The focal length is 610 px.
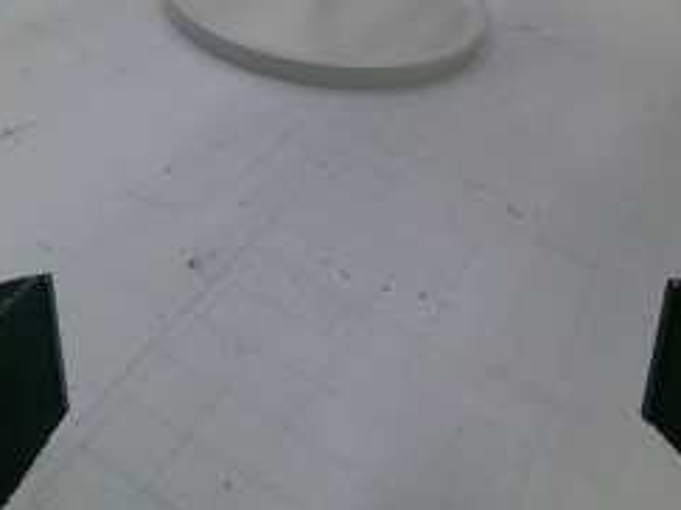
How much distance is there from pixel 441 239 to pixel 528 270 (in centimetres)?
3.8

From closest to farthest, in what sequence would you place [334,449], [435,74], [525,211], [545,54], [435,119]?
[334,449] < [525,211] < [435,119] < [435,74] < [545,54]

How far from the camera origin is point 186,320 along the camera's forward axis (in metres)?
0.21

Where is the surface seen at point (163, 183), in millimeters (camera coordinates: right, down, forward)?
(-78, -31, 262)

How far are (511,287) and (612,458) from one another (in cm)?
7.4

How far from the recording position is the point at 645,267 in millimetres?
273

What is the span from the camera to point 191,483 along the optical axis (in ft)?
0.56

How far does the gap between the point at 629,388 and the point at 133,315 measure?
0.18 m

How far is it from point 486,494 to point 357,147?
17.7 centimetres

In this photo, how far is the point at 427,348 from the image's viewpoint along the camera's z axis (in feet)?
0.73

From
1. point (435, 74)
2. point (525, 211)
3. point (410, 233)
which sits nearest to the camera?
point (410, 233)

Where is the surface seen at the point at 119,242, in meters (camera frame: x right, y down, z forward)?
(-0.087, -0.005, 0.232)

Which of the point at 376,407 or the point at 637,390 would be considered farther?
the point at 637,390

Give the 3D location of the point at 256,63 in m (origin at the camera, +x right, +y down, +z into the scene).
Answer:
(-0.047, -0.107, 0.336)

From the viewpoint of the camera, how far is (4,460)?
0.07 m

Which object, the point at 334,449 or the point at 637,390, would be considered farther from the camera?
the point at 637,390

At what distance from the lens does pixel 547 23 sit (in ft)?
1.46

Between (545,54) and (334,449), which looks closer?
(334,449)

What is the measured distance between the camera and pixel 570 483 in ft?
0.63

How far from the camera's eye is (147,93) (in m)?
0.31

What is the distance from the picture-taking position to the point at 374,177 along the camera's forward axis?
28.8 cm

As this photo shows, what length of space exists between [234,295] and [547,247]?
14.0 centimetres

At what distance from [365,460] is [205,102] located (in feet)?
0.68
